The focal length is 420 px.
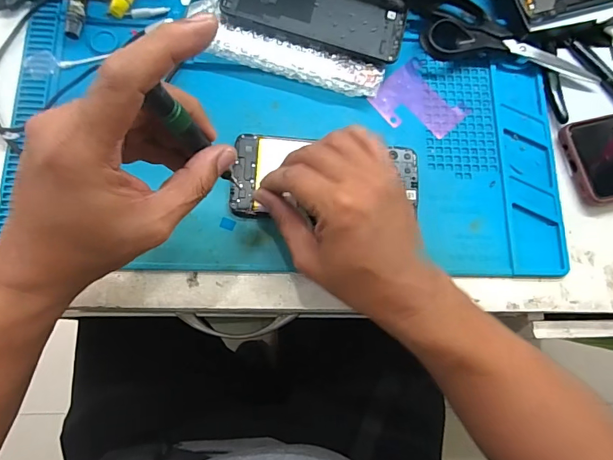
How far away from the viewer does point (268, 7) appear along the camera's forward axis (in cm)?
37.7

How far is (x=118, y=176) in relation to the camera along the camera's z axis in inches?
8.15

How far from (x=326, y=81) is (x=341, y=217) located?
174 millimetres

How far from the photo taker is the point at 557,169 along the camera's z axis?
40.3 cm

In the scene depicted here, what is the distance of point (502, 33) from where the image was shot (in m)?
0.408

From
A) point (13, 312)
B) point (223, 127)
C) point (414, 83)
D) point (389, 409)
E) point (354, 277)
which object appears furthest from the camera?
point (389, 409)

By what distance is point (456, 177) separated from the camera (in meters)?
0.385

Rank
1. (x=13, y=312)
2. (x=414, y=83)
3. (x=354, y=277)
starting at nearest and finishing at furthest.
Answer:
(x=13, y=312) < (x=354, y=277) < (x=414, y=83)

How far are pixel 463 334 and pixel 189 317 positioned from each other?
0.250m

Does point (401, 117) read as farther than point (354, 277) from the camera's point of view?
Yes

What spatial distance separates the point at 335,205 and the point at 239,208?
0.116 metres

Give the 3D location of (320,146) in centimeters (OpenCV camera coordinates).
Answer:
(0.9, -5.8, 29.1)

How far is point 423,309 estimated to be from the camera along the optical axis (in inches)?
11.12

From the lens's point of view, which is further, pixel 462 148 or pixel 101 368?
pixel 101 368

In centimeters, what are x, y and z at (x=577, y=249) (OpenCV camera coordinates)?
(23.9, 1.8, 38.2)

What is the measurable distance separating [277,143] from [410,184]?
0.396ft

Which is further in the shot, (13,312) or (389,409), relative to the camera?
(389,409)

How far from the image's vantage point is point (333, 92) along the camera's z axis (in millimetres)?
382

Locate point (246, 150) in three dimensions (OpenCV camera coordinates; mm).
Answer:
(-52, -68, 356)

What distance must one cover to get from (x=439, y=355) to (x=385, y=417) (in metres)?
0.227

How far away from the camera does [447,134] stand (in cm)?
39.4

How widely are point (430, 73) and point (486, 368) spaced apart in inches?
10.68

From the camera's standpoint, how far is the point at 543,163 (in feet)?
1.300
